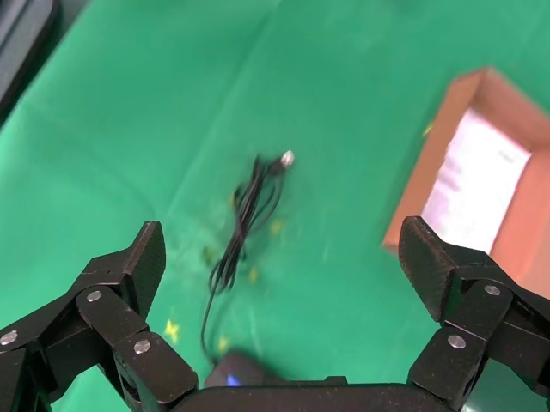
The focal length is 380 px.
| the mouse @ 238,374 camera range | 0.405 m |
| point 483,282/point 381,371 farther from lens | Point 381,371 |
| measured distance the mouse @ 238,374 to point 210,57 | 0.350 m |
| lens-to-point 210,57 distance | 0.410 m |
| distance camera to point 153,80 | 0.386 m |
